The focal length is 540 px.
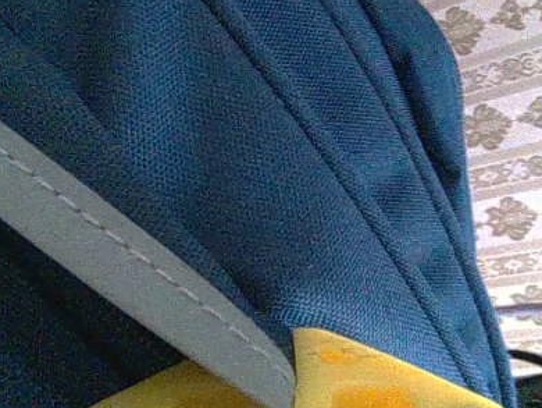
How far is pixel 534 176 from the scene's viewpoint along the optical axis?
0.754 metres

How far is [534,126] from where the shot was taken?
28.76 inches

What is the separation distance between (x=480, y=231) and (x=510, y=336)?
0.177 metres

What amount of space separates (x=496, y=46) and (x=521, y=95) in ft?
0.247

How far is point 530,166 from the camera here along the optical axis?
75.1 centimetres

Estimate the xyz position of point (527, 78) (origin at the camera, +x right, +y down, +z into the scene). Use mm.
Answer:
(348, -169, 713)

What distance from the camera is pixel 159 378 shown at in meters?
0.076

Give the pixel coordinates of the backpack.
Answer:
(179, 56)

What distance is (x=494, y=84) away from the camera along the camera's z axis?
2.401 ft

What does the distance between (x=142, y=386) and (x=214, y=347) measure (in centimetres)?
1.2

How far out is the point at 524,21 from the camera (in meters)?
0.689

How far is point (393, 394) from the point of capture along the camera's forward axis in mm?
73

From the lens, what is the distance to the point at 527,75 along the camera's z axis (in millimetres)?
711

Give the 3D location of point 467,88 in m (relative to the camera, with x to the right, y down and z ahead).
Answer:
(0.278, -0.163, 0.747)
